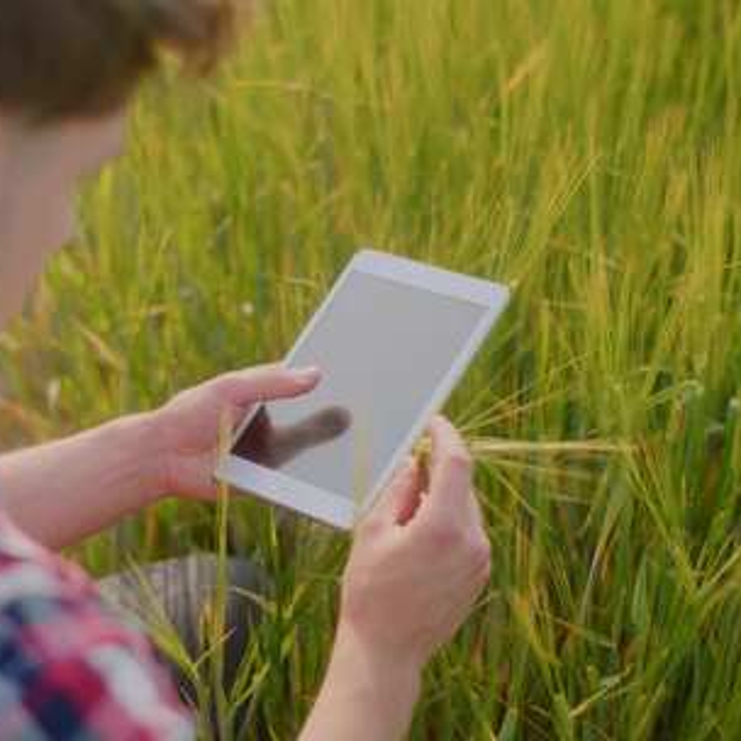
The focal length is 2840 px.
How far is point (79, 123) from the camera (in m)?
1.401
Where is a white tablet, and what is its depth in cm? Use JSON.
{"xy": [364, 386], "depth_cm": 189.5}
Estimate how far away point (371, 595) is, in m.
1.643
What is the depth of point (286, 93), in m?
2.459
